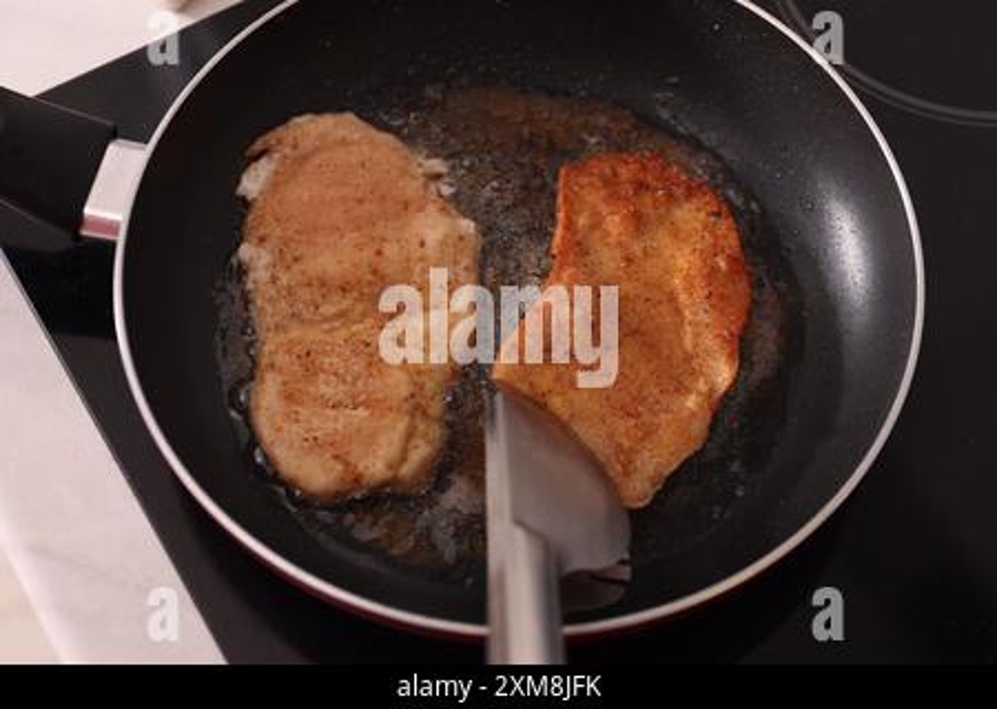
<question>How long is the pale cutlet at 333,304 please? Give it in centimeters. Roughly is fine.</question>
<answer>14</answer>
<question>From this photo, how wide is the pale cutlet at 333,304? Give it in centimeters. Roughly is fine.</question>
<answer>8</answer>
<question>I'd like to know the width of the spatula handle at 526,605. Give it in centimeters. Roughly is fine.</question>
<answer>2</answer>
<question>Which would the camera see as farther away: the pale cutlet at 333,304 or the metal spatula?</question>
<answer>pale cutlet</answer>
